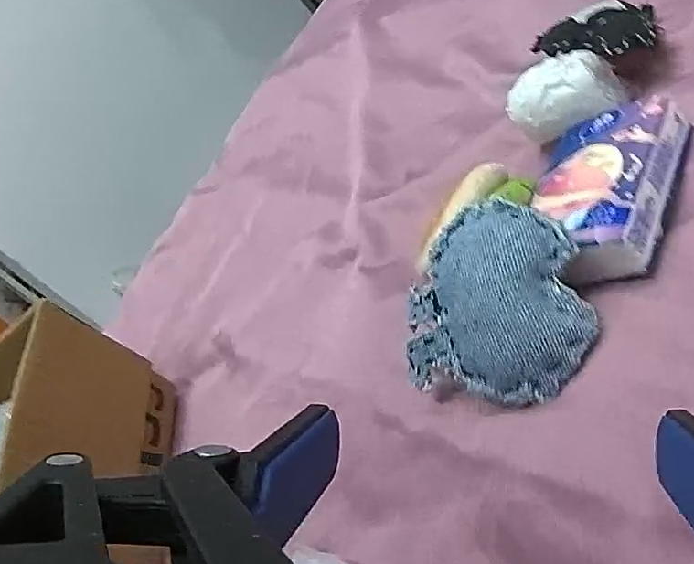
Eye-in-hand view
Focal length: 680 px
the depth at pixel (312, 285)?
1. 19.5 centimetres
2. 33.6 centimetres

2

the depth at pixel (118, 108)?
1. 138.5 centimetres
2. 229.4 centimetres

1

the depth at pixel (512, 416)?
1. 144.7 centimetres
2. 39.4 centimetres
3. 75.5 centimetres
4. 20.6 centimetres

4

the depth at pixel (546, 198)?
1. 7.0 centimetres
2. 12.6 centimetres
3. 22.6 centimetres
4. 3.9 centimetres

3

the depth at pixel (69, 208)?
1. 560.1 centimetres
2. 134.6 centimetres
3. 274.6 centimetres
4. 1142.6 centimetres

2

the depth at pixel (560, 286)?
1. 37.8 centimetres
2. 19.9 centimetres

2

